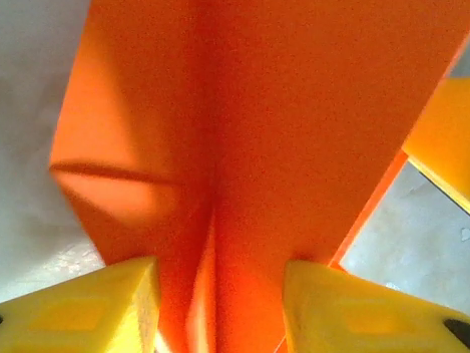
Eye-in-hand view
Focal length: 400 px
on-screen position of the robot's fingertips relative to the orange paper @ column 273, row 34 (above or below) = below
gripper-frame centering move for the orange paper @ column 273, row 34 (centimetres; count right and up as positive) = (1.1, 5.3)
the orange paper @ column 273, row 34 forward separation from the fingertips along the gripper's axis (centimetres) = 2.2
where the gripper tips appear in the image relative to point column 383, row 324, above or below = above
